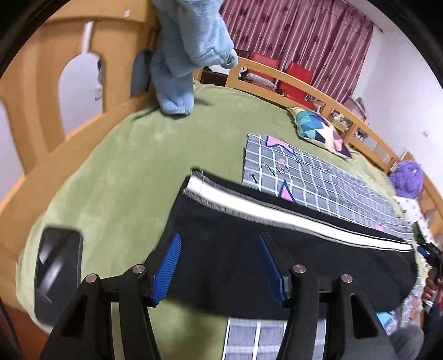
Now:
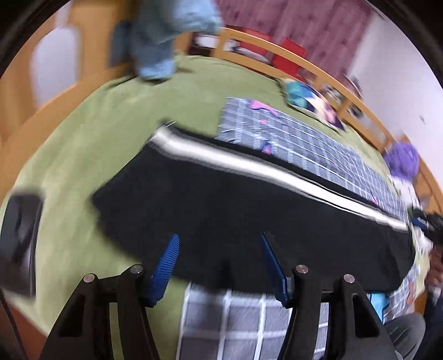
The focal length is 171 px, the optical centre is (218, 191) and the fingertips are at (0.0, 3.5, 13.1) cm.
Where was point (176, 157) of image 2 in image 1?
[211, 206]
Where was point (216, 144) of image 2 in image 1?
[245, 194]
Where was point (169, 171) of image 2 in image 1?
[204, 221]
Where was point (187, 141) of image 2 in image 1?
[218, 190]
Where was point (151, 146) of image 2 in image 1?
[187, 194]
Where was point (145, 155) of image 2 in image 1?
[183, 203]
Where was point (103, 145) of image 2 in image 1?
[137, 186]
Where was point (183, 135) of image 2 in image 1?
[214, 184]
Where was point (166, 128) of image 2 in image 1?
[198, 177]
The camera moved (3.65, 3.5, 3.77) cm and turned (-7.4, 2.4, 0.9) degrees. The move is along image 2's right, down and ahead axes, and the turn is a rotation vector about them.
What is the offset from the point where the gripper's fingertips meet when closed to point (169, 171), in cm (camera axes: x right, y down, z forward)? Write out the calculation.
Match in image 1: (204, 221)
Lens distortion: too large to triangulate
Depth ≈ 21.3 cm
Right of the camera ≈ -6.4 cm
Down from the camera ≈ -2.6 cm
From the fingertips = (right, down, depth) - fingertips = (-6.4, -2.6, 21.3) - (0.0, 3.5, 13.1) = (-6.4, -6.1, 8.2) cm
Would the fingertips close on that exact spot? no
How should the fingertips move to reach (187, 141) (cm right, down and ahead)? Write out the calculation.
Match in image 1: (218, 190)
Lens distortion: small
Corrected for the turn = (218, 190) rotated by (7.4, -2.4, -0.9) degrees = (211, 168)
Shift in y = 168 - 141 = 27 px
Pixels from centre = 168 - 191 = -23 px
Depth = (focal length * move down - pixels from centre * move ahead) / shift = (171 * 3.5 - (-23) * 3.77) / 27 = (598.5 - (-86.71)) / 27 = 685.21 / 27 = 25.4 cm
Right of the camera ≈ -4.9 cm
Down from the camera ≈ -7.9 cm
From the fingertips = (right, down, depth) - fingertips = (-4.9, -7.9, 25.4) - (0.0, 3.5, 13.1) = (-4.9, -11.4, 12.3) cm
Would the fingertips close on that exact spot? no
